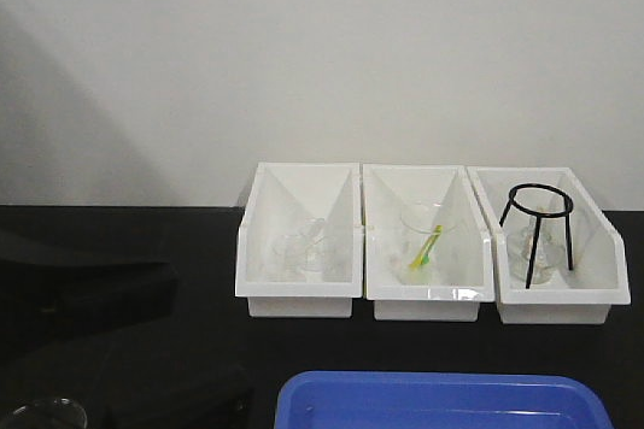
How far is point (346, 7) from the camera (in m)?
0.867
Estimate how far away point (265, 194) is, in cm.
91.5
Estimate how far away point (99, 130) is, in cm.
95.4
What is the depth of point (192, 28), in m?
0.878
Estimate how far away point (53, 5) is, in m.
0.872
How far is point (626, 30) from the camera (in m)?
0.879
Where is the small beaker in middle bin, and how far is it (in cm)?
(417, 221), 90.5 cm
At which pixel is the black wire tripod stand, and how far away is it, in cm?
(510, 203), 89.6 cm
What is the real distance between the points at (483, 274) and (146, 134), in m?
0.564
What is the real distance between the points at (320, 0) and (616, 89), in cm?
47.6
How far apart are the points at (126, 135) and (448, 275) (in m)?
0.548
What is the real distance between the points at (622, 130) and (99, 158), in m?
0.847
